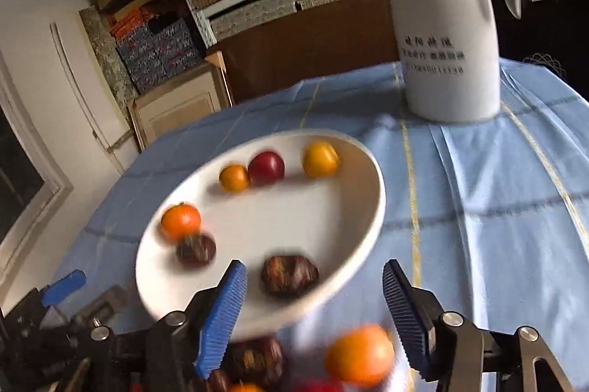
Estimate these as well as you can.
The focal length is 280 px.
Q1. Between the white thermos jug and the orange fruit at (359, 357), which is further from where the shot was taken?
A1. Probably the white thermos jug.

Q2. Can you estimate how wide the dark brown fruit at (285, 274) actually is in cm?
A2. It measures about 2.9 cm.

Q3. How far off is the white thermos jug at (442, 12) from the dark brown fruit at (285, 274) in cm?
A3. Around 30.0 cm.

Q4. Of the white plate and the dark brown fruit at (285, 274), which lies nearer to the camera?
A4. That would be the dark brown fruit.

Q5. Along whichever side is longest, how long is the dark brown fruit at (285, 274) in cm?
A5. Roughly 4.1 cm.

